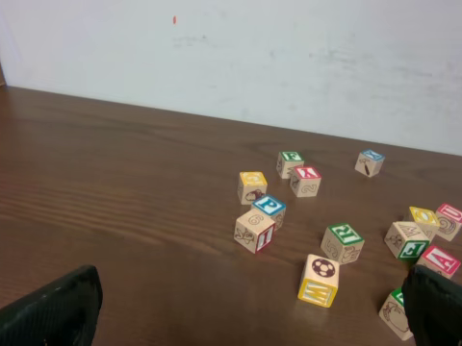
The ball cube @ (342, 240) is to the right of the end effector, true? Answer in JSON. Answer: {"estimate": true}
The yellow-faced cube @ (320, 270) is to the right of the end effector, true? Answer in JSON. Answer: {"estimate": true}
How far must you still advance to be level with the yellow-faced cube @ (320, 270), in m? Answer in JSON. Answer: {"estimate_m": 0.141}
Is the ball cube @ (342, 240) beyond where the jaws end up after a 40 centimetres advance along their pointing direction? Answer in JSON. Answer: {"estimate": false}
